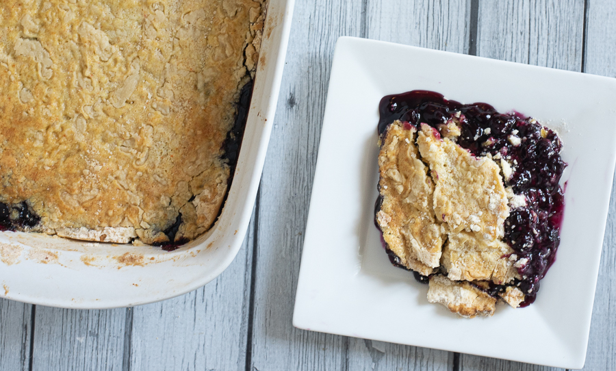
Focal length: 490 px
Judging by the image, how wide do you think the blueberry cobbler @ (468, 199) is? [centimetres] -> Around 11.9 centimetres.
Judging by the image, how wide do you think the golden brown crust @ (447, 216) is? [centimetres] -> Around 8.2 centimetres.
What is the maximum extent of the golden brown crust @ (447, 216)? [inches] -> Around 5.1 inches.
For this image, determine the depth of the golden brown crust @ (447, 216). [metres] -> Around 0.299 metres.
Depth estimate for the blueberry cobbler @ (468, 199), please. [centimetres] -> Around 29.9 centimetres.
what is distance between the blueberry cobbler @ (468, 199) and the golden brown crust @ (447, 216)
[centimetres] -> Around 1.7 centimetres.
